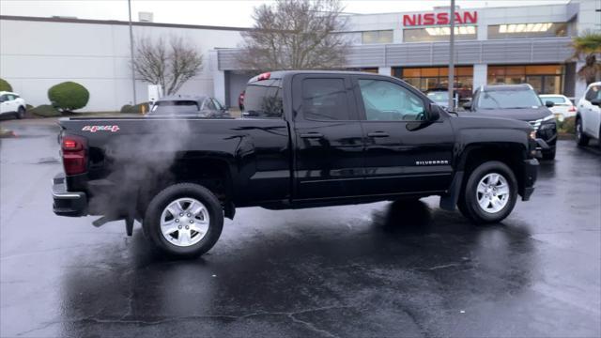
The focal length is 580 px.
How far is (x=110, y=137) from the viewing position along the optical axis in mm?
5926

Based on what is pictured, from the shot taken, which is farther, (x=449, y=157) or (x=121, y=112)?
(x=121, y=112)

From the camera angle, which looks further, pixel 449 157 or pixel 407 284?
pixel 449 157

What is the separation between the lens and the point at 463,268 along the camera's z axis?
591 centimetres

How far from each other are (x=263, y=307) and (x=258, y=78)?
366 cm

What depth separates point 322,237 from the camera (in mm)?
7195

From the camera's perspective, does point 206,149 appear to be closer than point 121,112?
Yes

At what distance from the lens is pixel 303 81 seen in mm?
6871

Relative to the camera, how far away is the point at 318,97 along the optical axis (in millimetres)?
6863

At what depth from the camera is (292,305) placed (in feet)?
16.2

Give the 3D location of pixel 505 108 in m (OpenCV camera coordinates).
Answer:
(4.75, -1.40, 13.41)

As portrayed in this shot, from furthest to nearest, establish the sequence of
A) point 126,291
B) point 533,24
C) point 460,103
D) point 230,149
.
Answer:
point 533,24, point 460,103, point 230,149, point 126,291

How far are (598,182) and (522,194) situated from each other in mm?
3893

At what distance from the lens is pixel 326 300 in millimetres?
5027

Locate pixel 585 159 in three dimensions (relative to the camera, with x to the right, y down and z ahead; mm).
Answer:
(6975, -241, 14180)

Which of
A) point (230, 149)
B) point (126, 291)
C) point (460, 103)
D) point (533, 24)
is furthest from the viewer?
point (533, 24)

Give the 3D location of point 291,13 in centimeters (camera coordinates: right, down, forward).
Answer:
(-43, -757, 2823)

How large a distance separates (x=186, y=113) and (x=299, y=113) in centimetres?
920

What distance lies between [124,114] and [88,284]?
33.4 metres

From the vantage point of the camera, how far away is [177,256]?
6.22 metres

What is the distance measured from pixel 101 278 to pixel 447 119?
4.49 meters

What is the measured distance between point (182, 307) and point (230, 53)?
39.8 metres

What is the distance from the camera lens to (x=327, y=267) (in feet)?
19.7
